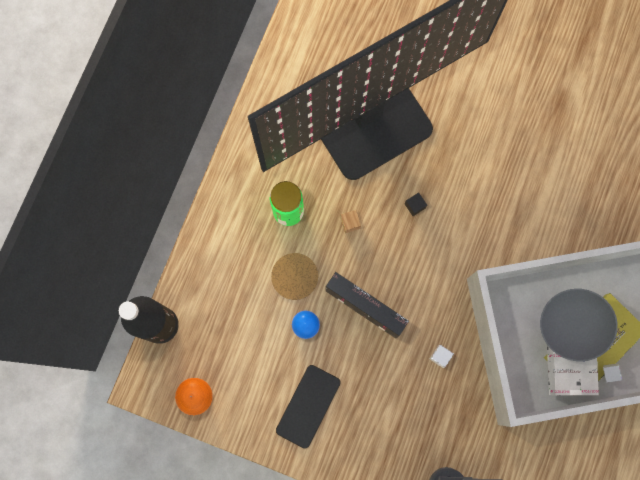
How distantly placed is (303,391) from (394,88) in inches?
24.65

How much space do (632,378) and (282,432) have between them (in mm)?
714

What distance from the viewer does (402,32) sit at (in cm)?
138.5

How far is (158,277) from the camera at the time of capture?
266.2cm

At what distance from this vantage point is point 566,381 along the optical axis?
1662mm

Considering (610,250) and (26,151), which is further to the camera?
(26,151)

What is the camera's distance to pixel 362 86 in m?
1.526

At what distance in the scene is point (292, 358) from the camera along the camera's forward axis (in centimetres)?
174.4

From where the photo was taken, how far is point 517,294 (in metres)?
1.764

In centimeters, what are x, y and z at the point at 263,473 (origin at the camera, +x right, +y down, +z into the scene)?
(-16.8, 69.6, 255.5)

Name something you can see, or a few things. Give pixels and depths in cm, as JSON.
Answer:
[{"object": "jar", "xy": [287, 203], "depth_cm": 165.7}, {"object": "block", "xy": [350, 221], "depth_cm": 176.3}]

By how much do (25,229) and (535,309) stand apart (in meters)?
1.042

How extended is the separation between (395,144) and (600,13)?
1.789 feet

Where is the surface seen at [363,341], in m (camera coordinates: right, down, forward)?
(0.089, 0.207, 1.750)

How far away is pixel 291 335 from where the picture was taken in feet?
5.750

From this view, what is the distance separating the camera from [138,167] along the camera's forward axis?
7.442 ft

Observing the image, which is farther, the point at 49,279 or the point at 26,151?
the point at 26,151
